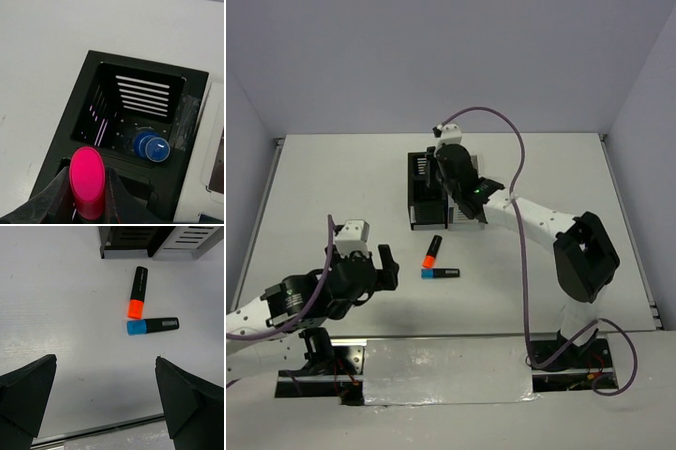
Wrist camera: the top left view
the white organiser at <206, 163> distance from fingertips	9.6 cm.
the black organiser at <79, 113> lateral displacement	Left by 1.2 cm.
